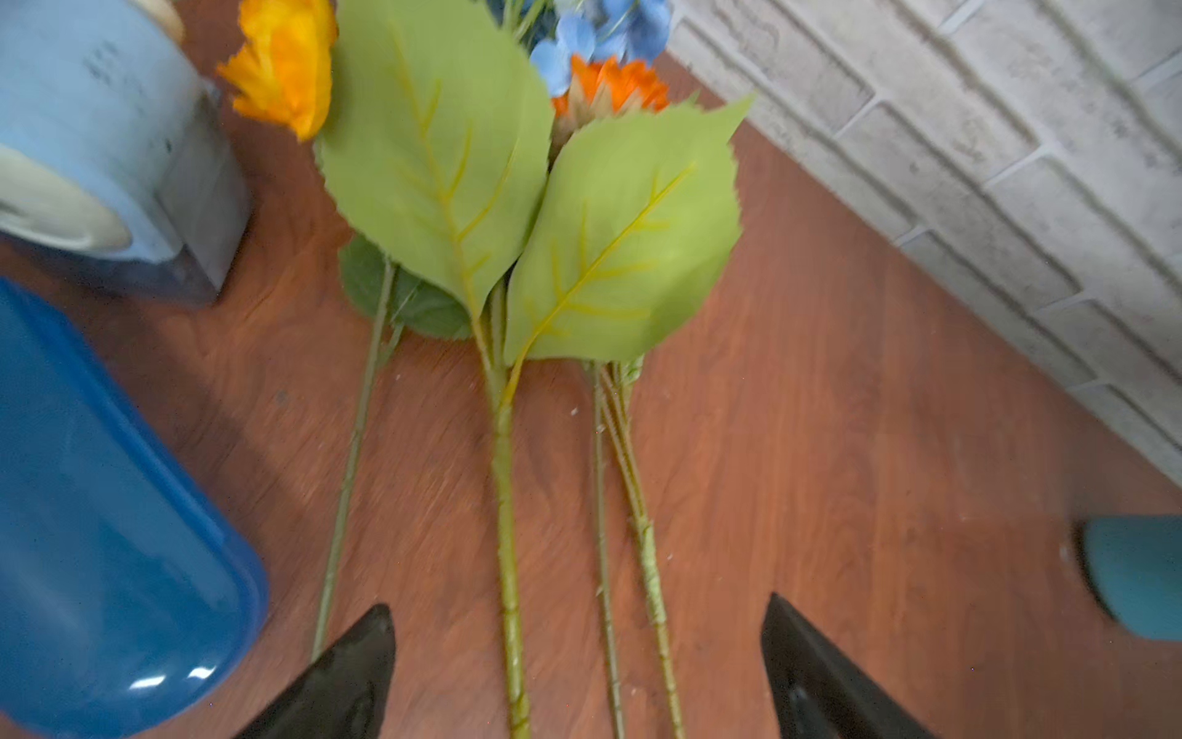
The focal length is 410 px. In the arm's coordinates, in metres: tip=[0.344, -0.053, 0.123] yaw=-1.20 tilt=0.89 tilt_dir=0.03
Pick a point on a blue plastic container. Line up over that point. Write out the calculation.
Blue plastic container: pixel (96, 544)
Going straight down, the gripper lands at: (483, 589)
Error right in the image: about -0.123 m
Error up in the image: about 0.018 m
Image right, in the arm's axes = (cos(yaw), sin(yaw)) = (cos(-1.20), sin(-1.20)) = (0.362, -0.932)
Image up, in the arm's axes = (-sin(yaw), cos(yaw)) = (0.932, 0.362)
Move = error right * image right + error up * image up = -0.123 * (0.362, -0.932) + 0.018 * (0.932, 0.362) = (-0.028, 0.121) m
Goal = tip + move = (0.344, -0.053) + (-0.028, 0.121) = (0.316, 0.068) m
Length of the move = sqrt((-0.028)^2 + 0.121^2) = 0.124 m
Lined up already (within 0.02 m)? 0.124 >= 0.02, so no
